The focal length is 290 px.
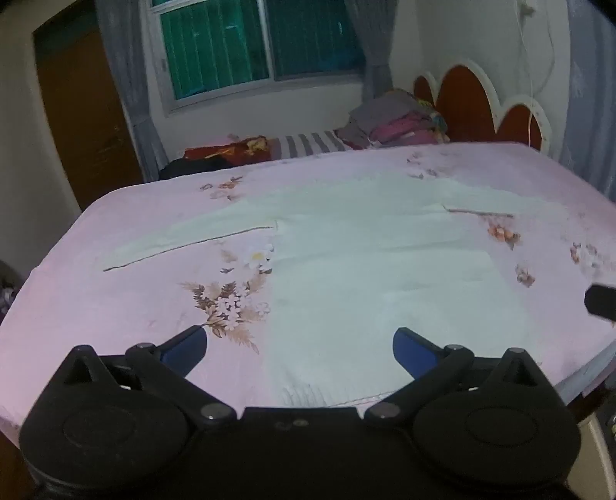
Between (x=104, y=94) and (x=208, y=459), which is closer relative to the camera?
(x=208, y=459)

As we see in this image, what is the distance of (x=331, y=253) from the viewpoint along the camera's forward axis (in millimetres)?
438

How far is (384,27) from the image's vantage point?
1497 mm

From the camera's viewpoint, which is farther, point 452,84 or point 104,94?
point 104,94

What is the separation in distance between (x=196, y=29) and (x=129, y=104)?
768 mm

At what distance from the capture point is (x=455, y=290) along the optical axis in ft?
1.118

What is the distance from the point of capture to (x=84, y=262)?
20.65 inches

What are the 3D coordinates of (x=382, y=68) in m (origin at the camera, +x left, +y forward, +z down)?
(-0.626, 1.702, -1.452)

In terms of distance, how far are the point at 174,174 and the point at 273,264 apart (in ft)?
3.737

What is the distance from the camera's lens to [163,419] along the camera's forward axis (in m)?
0.051

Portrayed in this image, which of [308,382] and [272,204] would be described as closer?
[308,382]

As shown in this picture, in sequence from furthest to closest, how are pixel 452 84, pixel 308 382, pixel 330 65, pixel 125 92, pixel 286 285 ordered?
pixel 330 65, pixel 125 92, pixel 452 84, pixel 286 285, pixel 308 382

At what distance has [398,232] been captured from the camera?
1.516 feet

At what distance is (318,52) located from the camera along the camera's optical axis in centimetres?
171.4

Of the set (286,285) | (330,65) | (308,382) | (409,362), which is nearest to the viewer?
(409,362)

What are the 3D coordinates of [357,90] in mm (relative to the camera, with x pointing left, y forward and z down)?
(-447, 1864, -1310)

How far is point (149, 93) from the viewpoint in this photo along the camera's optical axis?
5.445ft

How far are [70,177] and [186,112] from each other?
1.248 m

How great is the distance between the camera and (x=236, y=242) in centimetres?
49.9

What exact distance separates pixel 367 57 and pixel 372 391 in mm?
2193

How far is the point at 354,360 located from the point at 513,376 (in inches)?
9.02

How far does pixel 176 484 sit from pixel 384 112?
1.892m

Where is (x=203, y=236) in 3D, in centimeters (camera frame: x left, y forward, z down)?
(18.7, 52.8, -4.7)
